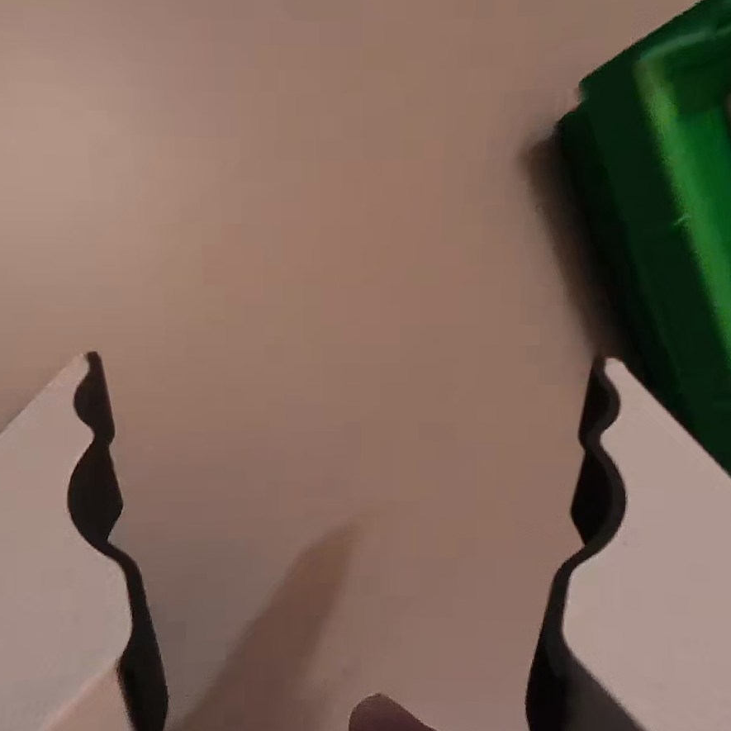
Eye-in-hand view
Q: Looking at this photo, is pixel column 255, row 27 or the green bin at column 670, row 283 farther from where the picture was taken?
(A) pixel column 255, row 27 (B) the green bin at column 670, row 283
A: B
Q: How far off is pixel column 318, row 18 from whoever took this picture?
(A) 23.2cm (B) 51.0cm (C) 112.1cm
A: A
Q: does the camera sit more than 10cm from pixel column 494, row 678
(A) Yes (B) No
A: A
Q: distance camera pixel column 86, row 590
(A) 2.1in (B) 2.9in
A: B
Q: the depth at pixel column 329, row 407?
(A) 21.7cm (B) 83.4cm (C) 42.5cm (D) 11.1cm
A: A
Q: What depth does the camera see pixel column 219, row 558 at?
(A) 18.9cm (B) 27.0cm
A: A
